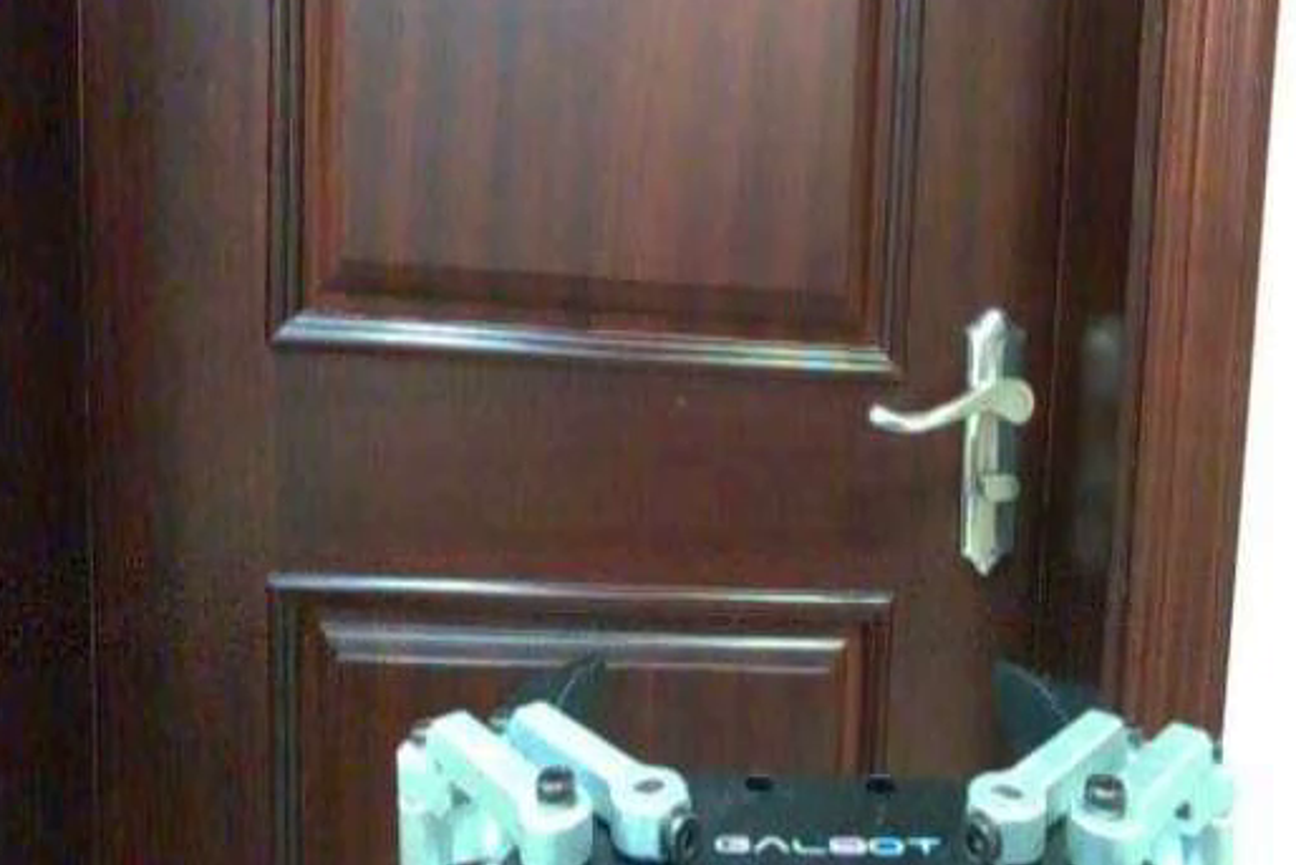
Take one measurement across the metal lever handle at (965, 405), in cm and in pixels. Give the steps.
Real size ~ 12.1 cm
Opposite edges: (868, 415), (1034, 399)
Size in pixels = sqrt((1034 - 868)**2 + (415 - 399)**2) = 167 px
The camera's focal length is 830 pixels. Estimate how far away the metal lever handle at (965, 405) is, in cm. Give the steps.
Depth = focal length * real size / size in pixels = 830 * 12.1 / 167 = 60.1 cm
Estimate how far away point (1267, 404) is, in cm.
56.8
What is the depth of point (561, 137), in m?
0.620
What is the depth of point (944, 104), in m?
0.631
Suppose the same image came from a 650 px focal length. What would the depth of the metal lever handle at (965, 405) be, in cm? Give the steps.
Depth = focal length * real size / size in pixels = 650 * 12.1 / 167 = 47.1 cm
